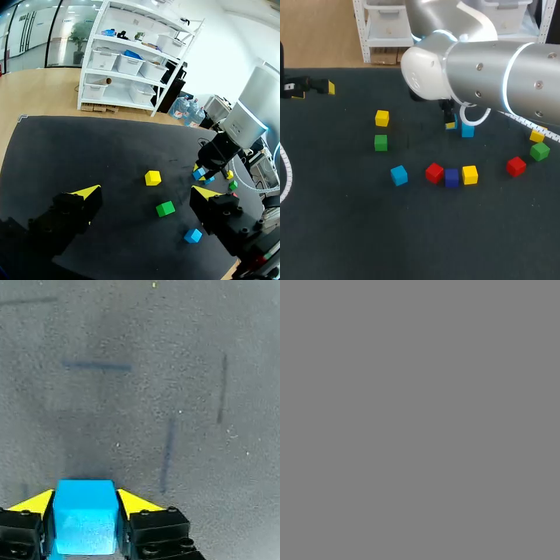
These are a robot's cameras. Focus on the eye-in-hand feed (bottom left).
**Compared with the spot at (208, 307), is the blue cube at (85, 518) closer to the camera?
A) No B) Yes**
B

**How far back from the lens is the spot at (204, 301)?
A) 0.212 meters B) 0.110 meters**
B

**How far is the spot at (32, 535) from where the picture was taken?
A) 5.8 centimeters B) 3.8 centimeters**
A

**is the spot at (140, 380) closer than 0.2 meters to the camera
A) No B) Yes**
B

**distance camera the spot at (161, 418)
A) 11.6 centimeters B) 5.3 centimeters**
A

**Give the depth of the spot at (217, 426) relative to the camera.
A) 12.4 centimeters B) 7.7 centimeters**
A

